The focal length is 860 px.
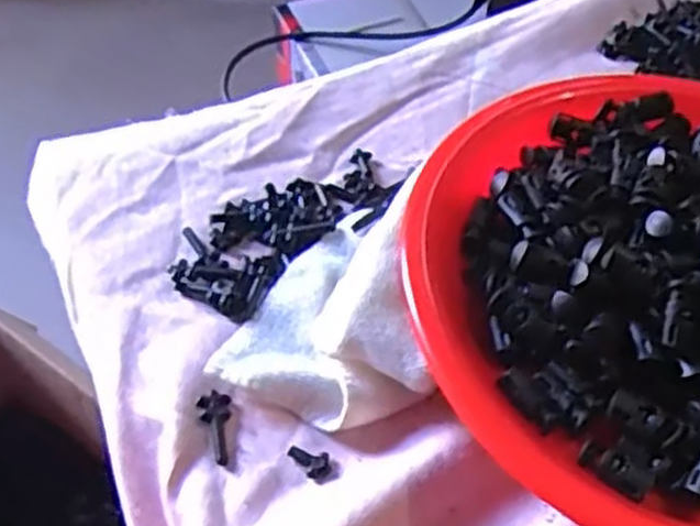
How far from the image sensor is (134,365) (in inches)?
13.78

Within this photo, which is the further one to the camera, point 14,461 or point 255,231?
point 14,461

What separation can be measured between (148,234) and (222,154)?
0.06 m

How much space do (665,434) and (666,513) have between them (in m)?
0.03

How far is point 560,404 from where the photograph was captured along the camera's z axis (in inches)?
12.02

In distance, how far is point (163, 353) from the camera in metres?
0.35

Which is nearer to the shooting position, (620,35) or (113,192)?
(113,192)

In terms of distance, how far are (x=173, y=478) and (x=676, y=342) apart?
0.19 metres

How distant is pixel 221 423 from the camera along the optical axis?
33.1 centimetres

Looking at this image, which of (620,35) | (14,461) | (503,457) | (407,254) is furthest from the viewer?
(14,461)

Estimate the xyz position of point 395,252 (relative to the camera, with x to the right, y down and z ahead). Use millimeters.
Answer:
(18, -4, 334)

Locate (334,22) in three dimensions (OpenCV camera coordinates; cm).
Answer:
(-1.0, -19.7, 72.4)

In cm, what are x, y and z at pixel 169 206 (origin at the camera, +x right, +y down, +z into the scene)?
(-7.8, -2.5, 39.9)

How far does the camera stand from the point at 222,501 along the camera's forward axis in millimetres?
314

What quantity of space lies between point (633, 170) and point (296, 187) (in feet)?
0.50

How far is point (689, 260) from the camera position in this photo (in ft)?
1.06

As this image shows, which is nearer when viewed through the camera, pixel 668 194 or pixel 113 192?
pixel 668 194

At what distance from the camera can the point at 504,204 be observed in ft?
1.18

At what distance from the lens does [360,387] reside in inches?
12.67

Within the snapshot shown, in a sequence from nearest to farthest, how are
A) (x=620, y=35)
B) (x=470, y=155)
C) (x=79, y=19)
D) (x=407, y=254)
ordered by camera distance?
(x=407, y=254) < (x=470, y=155) < (x=620, y=35) < (x=79, y=19)

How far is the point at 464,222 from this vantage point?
0.36m

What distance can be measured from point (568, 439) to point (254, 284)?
144mm

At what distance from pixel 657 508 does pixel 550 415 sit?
0.05 metres
